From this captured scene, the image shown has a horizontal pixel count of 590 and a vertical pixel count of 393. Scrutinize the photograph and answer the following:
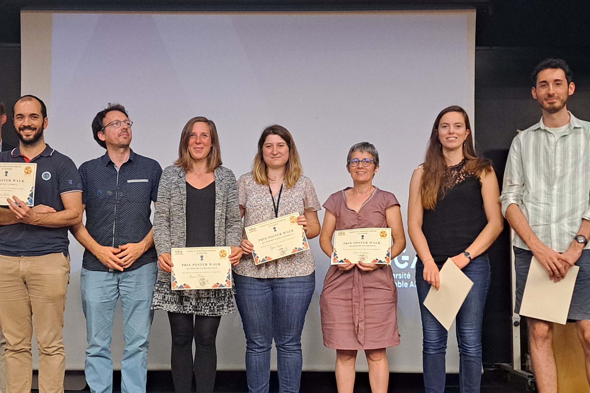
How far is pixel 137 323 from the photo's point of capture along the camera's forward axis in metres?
3.56

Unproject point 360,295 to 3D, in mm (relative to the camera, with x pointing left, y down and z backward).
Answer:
(-327, 500, -3642)

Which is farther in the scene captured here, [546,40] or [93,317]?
[546,40]

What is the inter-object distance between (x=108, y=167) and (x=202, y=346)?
102 centimetres

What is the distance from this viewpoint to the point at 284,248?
352cm

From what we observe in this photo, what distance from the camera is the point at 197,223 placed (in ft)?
11.6

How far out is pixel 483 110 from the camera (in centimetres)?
555

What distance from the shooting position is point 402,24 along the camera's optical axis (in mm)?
5178

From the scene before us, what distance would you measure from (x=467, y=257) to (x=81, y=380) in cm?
288

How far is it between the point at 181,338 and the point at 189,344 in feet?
0.21

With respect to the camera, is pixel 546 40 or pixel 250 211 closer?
pixel 250 211

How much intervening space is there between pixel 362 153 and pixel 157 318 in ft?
6.87

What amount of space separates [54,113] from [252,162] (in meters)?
1.45

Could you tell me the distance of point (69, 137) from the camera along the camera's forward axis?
16.4 feet

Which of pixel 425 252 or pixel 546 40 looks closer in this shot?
pixel 425 252

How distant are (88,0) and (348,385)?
3179 millimetres

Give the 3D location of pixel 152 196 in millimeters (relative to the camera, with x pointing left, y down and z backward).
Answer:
(730, 2, -3627)

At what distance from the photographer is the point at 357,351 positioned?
3981mm

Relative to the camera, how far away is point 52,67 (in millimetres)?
5020

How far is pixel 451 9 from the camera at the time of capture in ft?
16.9

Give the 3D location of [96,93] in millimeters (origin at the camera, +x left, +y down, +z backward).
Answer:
(1421, -731, -5028)
